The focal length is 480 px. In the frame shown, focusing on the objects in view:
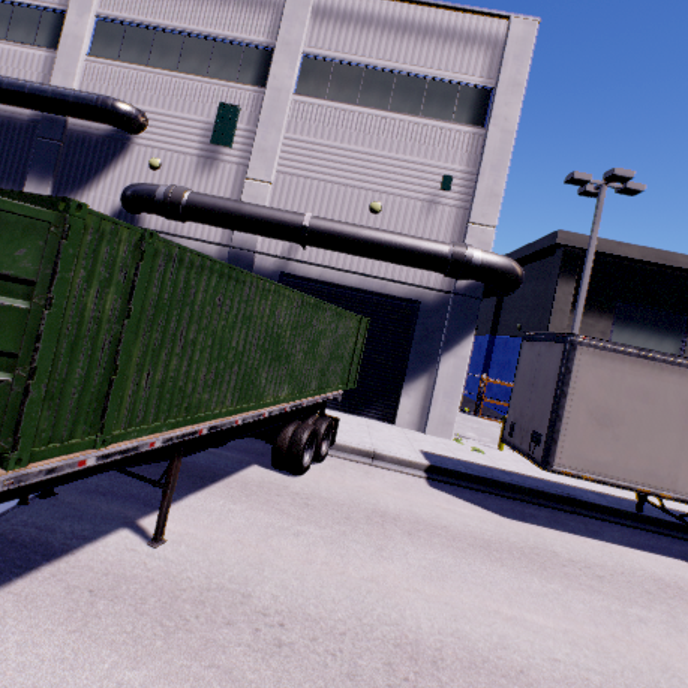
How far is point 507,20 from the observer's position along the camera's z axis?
1665 centimetres

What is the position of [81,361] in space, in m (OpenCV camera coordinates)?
(-2.30, 0.15, 4.07)

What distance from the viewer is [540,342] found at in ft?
37.9

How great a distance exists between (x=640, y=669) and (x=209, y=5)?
2112 centimetres

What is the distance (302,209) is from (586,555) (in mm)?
12845

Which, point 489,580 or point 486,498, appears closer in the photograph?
point 489,580

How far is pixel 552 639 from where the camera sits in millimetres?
6290

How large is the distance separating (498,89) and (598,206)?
536 centimetres

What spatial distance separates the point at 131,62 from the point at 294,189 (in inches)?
314

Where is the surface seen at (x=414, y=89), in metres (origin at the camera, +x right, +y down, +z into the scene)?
(2.52, -9.24, 16.84)

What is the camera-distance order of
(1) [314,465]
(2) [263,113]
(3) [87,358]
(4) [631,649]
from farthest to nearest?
(2) [263,113], (1) [314,465], (4) [631,649], (3) [87,358]

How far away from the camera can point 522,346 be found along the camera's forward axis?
1259 cm

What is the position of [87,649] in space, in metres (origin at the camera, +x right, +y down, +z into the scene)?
(-2.18, 2.57, 4.14)

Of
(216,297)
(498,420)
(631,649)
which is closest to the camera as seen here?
(216,297)

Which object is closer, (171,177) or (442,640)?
(442,640)

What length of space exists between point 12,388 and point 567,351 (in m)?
9.73

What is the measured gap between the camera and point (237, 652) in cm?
460

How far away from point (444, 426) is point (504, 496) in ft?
15.6

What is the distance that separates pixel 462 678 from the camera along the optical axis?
511 cm

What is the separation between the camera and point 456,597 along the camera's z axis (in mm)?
6705

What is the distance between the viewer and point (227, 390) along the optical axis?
22.6ft

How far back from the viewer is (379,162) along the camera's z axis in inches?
661

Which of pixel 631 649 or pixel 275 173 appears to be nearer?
pixel 631 649
